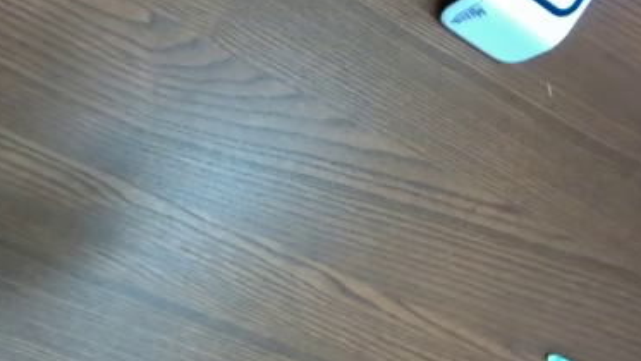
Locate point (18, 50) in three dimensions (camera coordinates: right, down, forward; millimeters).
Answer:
(-212, -92, 369)

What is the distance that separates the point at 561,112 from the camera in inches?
22.33

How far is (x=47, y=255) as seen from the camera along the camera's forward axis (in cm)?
37.7

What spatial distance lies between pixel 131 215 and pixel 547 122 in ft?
1.287

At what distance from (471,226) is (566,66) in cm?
18.0

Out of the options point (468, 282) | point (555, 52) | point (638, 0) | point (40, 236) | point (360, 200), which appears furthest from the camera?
point (638, 0)

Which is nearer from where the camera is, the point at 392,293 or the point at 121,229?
the point at 121,229

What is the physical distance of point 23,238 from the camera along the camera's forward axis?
0.371 metres

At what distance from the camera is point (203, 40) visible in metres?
0.425

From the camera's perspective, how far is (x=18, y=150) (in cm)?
36.9

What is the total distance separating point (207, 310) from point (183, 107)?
15.9 cm

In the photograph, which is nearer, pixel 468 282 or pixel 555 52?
pixel 468 282

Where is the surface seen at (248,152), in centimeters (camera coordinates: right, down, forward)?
(-5.8, -2.2, 44.0)

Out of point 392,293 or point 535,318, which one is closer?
point 392,293

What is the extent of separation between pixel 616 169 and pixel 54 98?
527 millimetres

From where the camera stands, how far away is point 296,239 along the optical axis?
1.501 ft

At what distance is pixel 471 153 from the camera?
526mm

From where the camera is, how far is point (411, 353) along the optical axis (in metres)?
0.504

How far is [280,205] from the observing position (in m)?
0.451

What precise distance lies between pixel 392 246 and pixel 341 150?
0.315 feet

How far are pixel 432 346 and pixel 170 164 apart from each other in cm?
28.4

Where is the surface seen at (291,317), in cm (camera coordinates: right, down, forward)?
(-2.5, 11.3, 45.7)

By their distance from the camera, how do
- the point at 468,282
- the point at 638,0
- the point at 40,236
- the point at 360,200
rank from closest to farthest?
the point at 40,236, the point at 360,200, the point at 468,282, the point at 638,0
